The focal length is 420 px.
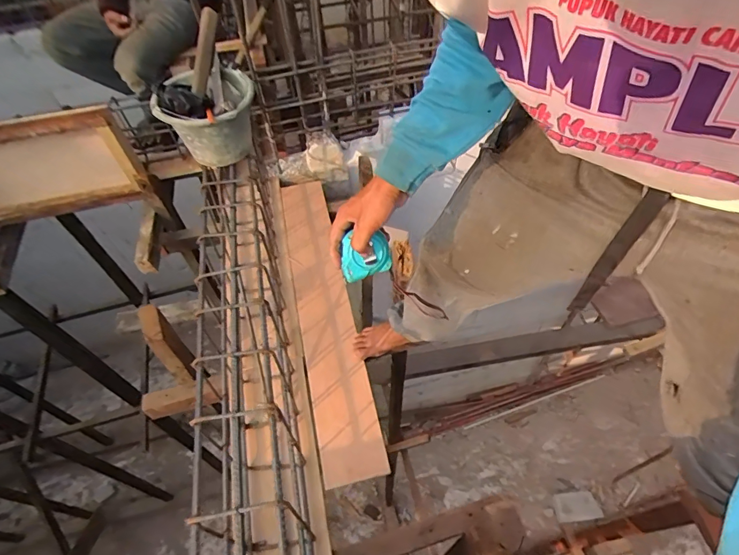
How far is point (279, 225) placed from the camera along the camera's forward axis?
147.5 centimetres

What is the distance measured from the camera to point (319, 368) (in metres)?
1.129

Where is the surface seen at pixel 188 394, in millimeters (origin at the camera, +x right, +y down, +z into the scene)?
(-489, 316, 1135)

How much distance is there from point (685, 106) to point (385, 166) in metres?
0.320

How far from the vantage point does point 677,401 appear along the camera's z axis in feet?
2.429

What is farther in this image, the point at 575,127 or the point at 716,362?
the point at 716,362

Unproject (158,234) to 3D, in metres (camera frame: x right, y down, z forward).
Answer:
(-0.729, -0.149, 1.449)

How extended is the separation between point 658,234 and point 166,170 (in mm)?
1573

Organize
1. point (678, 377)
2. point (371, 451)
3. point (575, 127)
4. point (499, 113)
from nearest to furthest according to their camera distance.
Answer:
point (575, 127), point (499, 113), point (678, 377), point (371, 451)

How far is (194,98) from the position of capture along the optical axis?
101.3 cm

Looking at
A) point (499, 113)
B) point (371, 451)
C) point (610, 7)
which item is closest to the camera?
point (610, 7)

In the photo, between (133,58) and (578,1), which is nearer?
(578,1)

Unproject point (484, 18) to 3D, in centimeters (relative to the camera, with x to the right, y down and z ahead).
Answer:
(8.6, -19.5, 31.6)

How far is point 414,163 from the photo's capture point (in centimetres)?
51.7

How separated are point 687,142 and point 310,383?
0.965 meters

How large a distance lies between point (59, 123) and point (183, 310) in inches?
55.73

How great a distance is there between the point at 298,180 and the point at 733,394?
4.805 feet

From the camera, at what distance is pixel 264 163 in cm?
166.9

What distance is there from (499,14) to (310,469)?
95.4cm

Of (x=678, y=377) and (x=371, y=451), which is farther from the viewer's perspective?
(x=371, y=451)

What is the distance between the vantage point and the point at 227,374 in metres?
0.938

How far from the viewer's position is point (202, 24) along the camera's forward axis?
3.725 ft

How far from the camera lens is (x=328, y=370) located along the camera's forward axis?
3.692 feet
